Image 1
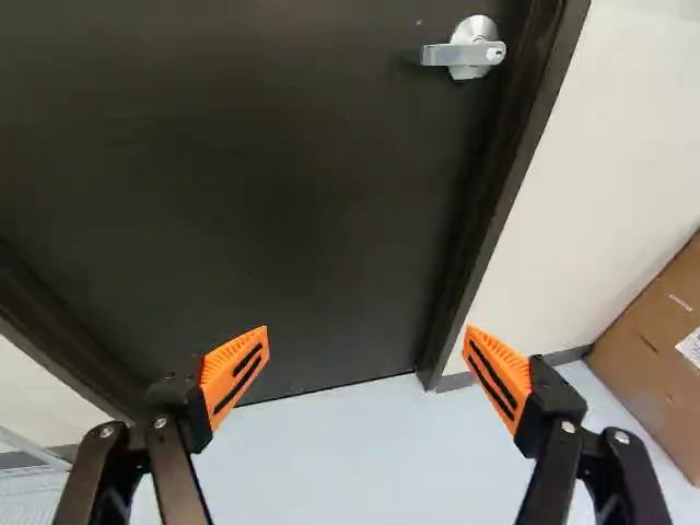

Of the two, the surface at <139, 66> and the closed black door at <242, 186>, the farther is the closed black door at <242, 186>.
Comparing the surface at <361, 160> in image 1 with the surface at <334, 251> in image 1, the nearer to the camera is the surface at <361, 160> in image 1.
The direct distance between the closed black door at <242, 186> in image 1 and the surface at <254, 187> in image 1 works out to 0.021 m.
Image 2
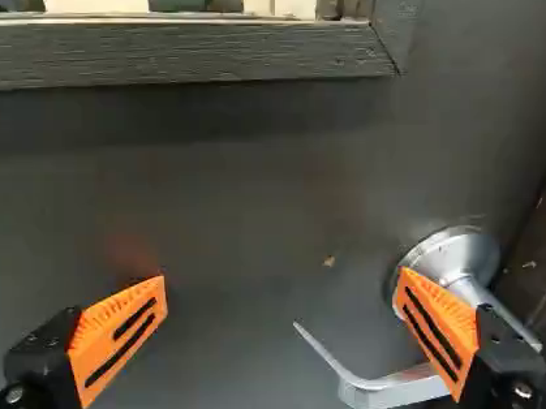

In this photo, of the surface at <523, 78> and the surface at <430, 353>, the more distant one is the surface at <523, 78>.
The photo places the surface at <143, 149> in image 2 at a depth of 0.142 m.
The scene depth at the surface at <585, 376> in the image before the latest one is 1.058 m.
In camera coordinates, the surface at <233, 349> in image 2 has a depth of 0.225 m.
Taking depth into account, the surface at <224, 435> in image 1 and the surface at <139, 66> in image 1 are 1.025 m apart.
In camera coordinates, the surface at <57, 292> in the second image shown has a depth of 0.167 m.
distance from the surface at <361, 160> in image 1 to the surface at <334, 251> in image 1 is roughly 0.214 m
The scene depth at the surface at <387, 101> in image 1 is 0.441 m.
